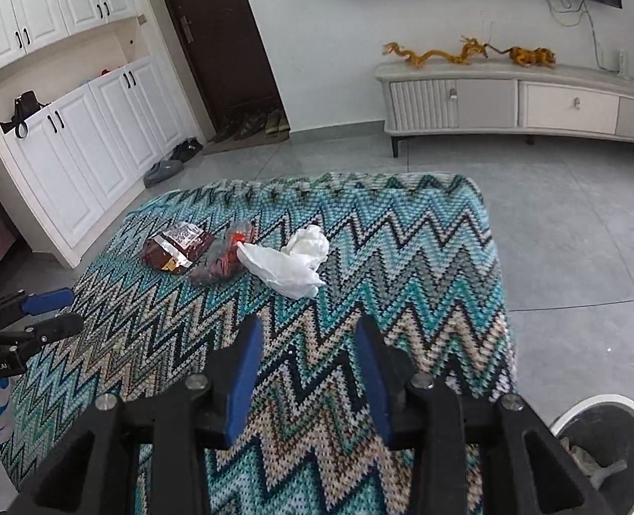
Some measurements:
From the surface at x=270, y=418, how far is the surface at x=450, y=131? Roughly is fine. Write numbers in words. one thousand three hundred seventy-eight millimetres
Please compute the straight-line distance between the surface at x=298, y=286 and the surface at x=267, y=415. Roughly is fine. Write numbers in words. one hundred seventeen millimetres
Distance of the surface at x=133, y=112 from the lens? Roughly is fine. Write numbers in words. one thousand eight hundred six millimetres
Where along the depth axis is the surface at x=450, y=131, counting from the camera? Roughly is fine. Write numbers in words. one thousand two hundred twenty-three millimetres
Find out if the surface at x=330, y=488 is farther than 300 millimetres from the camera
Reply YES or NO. NO
